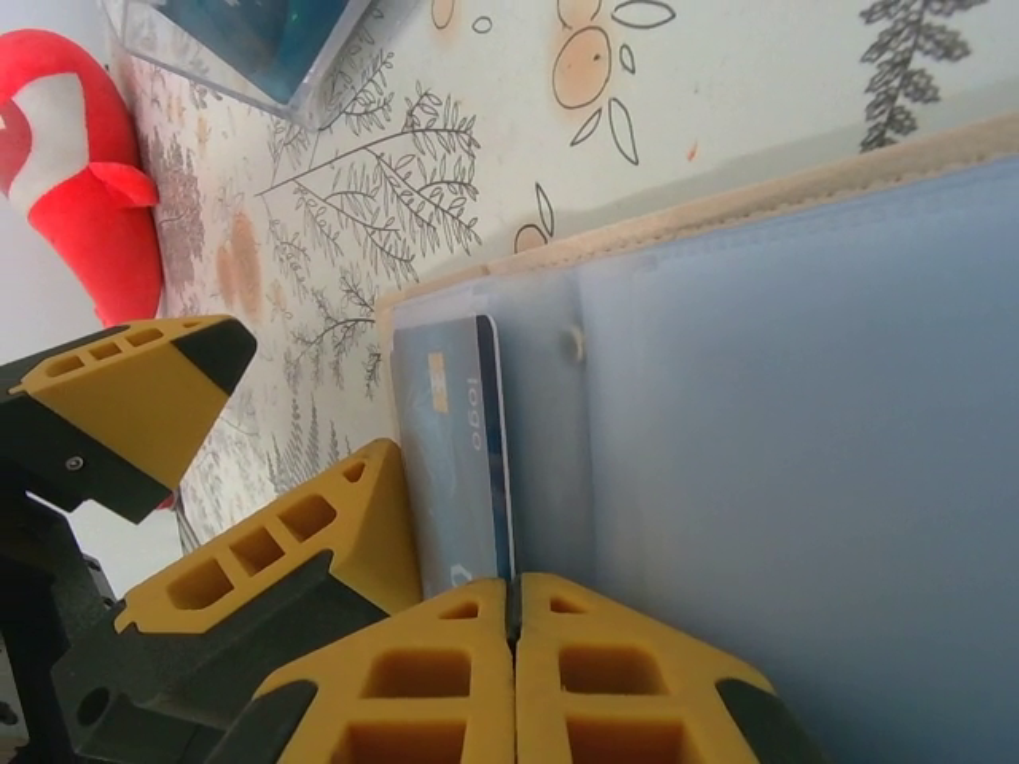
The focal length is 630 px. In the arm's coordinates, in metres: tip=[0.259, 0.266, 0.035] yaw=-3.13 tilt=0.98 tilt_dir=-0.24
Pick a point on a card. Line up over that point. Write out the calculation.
Card: at (456, 462)
Where the gripper would land: (594, 576)
Gap right in the image ≈ -0.028 m
Gap up in the image ≈ 0.013 m
Image right, in the arm's axes = (cos(yaw), sin(yaw)) = (cos(-3.13), sin(-3.13)) = (-1.000, -0.012)
Image up, in the arm's axes = (-sin(yaw), cos(yaw)) = (0.012, -1.000)
Move = gap right × image right + gap up × image up = -0.028 × (-1.000, -0.012) + 0.013 × (0.012, -1.000) = (0.028, -0.013) m
New position = tip + move = (0.259, 0.266) + (0.028, -0.013) = (0.287, 0.253) m
Distance to move = √(0.028² + (-0.013)²) = 0.031 m
Lined up before moving (within 0.02 m)? 0.031 ≥ 0.02, so no
